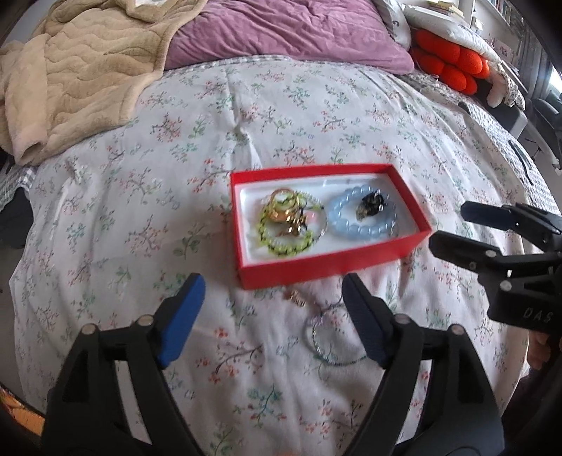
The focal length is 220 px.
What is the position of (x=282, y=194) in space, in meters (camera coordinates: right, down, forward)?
(0.010, -0.025, 0.204)

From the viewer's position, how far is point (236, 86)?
0.32 m

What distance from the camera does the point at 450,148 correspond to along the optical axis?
32.0 centimetres

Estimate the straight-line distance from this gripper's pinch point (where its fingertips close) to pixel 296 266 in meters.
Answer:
0.03

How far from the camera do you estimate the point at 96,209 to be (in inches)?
9.60

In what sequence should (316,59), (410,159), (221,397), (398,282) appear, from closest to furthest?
(221,397)
(398,282)
(410,159)
(316,59)

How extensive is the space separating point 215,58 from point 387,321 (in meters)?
0.62

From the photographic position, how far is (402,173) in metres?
0.27

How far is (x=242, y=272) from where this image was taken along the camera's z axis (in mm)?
149

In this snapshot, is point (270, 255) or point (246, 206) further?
point (246, 206)

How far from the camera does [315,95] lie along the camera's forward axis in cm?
33.4

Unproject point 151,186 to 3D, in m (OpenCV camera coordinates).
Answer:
(-0.154, -0.044, 0.244)

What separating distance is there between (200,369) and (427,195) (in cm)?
35.3

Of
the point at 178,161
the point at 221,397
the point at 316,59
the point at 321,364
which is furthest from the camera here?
the point at 316,59

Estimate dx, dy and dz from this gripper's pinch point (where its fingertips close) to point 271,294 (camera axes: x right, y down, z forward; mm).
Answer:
(0, 32, 58)

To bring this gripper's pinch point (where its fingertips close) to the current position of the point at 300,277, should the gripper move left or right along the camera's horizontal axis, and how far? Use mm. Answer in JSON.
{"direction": "right", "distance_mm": 25}

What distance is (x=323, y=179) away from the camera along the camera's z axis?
212mm

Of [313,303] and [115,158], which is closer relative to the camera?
[313,303]

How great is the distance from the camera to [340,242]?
18.1 centimetres

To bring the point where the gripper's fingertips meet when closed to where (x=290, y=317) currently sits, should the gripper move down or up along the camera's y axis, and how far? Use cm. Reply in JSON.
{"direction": "down", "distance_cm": 5.2}

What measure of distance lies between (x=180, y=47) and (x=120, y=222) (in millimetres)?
486

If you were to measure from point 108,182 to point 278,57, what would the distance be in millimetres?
459

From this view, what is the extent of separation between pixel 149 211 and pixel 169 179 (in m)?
0.05

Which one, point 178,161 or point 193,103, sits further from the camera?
point 193,103

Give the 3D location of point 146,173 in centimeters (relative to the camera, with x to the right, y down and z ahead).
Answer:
(-17.0, -6.4, 25.4)

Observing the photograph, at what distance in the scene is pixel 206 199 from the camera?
233 millimetres

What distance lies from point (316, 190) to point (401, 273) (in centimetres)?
13.0
